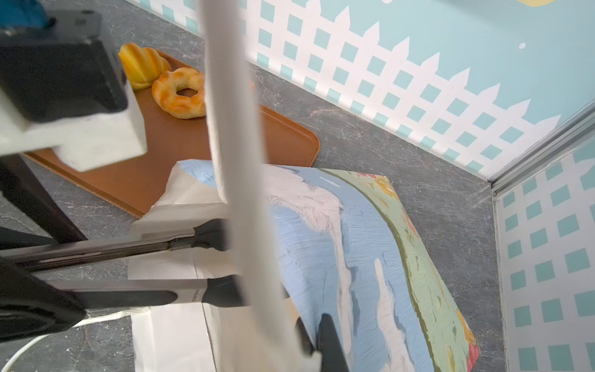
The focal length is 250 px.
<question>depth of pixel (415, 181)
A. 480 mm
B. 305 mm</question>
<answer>A. 480 mm</answer>
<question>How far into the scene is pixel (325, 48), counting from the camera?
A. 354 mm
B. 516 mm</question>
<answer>B. 516 mm</answer>
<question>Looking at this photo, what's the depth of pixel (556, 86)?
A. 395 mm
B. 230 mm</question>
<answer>A. 395 mm</answer>
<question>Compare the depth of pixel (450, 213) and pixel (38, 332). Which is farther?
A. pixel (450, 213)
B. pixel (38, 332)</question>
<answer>A. pixel (450, 213)</answer>
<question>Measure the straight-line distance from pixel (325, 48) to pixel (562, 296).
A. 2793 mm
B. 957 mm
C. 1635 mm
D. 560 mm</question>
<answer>D. 560 mm</answer>
